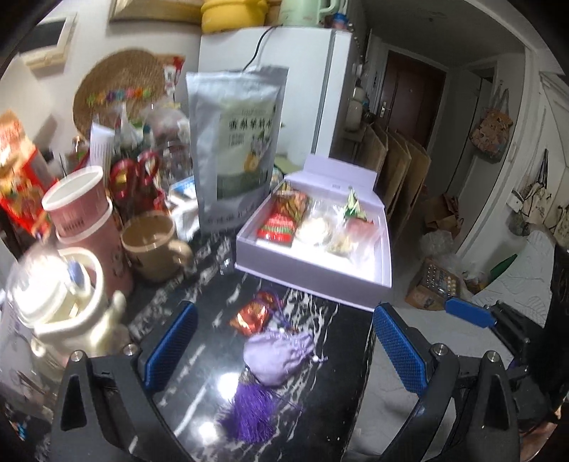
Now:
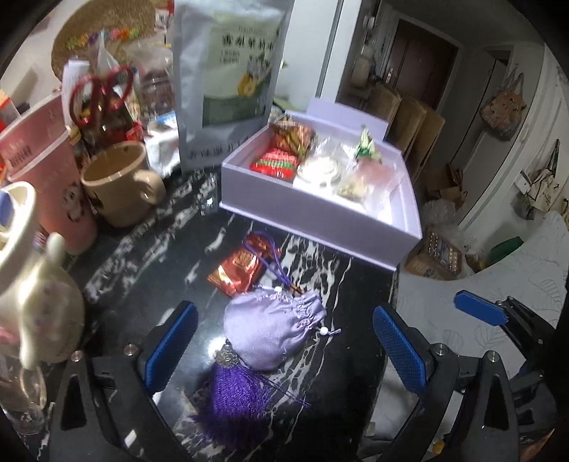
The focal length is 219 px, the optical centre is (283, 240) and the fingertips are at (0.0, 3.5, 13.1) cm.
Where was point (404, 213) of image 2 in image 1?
[382, 263]
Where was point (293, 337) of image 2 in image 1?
[293, 362]
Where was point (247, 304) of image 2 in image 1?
[259, 341]
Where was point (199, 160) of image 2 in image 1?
[215, 225]
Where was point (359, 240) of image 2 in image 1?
[344, 290]
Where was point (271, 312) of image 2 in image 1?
[277, 346]
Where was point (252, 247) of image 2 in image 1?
[262, 300]
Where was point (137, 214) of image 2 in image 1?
[169, 272]
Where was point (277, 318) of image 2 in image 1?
[281, 350]
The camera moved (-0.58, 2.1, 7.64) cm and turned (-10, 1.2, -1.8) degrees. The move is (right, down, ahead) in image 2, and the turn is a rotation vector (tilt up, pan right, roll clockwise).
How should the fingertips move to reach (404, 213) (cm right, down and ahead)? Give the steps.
Match in image 1: (382, 263)
Lens distortion: too large to triangulate
Depth by eye ≈ 24.9 cm
Right of the camera ≈ 15.5 cm
Down from the camera ≈ -3.5 cm
From the fingertips = (right, down, depth) - fingertips = (15.5, -3.5, 24.9) - (0.0, 3.5, 13.1) = (15.5, -7.0, 11.8) cm
Between the fingers? no
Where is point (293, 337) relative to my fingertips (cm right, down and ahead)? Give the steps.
Match in image 1: (293, 362)
Lens distortion: too large to triangulate
Depth by eye ≈ 14.7 cm
Right of the camera ≈ 0.7 cm
Down from the camera ≈ 7.0 cm
From the fingertips = (right, down, depth) - fingertips = (0.7, 7.0, 14.7) - (0.0, 3.5, 13.1) = (0.7, 3.5, 1.6) cm
Between the fingers? no
